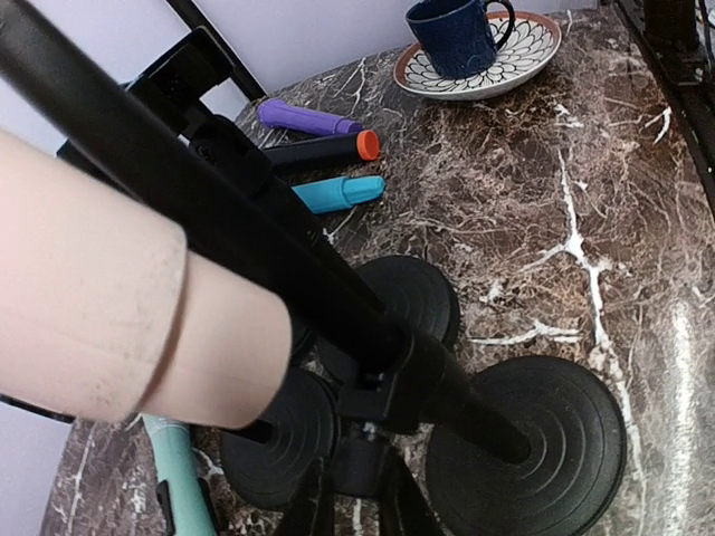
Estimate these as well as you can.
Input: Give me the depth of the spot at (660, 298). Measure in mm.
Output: The camera depth at the spot at (660, 298) is 183 mm.
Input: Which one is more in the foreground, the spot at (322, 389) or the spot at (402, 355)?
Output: Looking at the spot at (322, 389) and the spot at (402, 355), what sits nearer the lens is the spot at (402, 355).
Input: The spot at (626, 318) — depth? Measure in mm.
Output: The range from the camera to the spot at (626, 318) is 190 mm.
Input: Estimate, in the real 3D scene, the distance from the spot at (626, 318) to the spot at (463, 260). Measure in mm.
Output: The Euclidean distance from the spot at (626, 318) to the spot at (463, 260) measures 126 mm.
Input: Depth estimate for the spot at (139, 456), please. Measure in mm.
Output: The spot at (139, 456) lies at roughly 332 mm from the camera.
